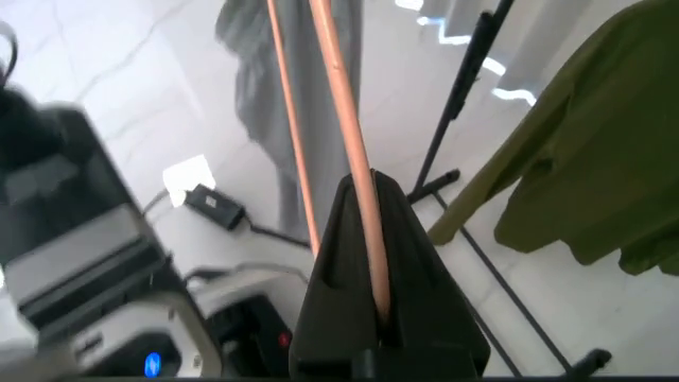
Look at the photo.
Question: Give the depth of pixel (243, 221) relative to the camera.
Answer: 122.0cm.

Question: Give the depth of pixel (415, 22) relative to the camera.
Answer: 169.9cm.

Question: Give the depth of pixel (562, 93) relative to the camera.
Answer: 41.1cm.

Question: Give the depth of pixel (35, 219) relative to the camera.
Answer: 40.6cm.

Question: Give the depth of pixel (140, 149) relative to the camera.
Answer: 133.2cm.

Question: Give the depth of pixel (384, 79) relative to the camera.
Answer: 153.8cm.

